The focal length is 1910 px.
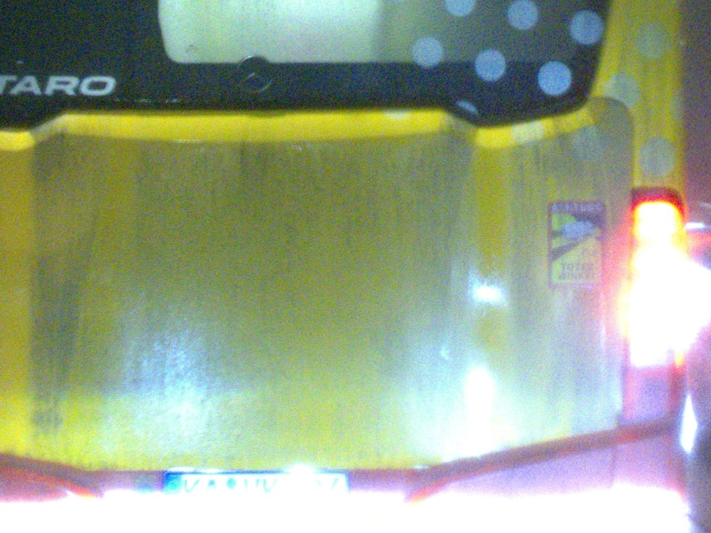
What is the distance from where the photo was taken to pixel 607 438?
5388 millimetres

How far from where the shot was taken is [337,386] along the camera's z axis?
5.37 m

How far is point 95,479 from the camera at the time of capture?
17.7 feet

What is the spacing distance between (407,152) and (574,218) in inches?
20.1

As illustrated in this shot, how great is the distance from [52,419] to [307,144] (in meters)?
1.05

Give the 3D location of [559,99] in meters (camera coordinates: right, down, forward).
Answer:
(0.58, -0.47, 5.42)

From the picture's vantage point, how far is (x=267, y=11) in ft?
17.5

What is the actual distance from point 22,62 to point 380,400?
4.52 ft

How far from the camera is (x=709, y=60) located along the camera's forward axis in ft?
17.4

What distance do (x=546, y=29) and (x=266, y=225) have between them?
0.97 m

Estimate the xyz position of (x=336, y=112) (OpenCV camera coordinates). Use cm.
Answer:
(-5, -43, 536)

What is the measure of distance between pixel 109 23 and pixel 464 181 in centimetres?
108

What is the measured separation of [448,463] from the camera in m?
5.38

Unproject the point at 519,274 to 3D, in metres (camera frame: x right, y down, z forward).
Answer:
(0.46, 0.02, 5.38)

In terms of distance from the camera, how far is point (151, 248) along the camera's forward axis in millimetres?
5349

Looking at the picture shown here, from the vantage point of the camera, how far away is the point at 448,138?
5.34 m

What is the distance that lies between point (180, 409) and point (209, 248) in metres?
0.46

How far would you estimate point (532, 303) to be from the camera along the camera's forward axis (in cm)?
538
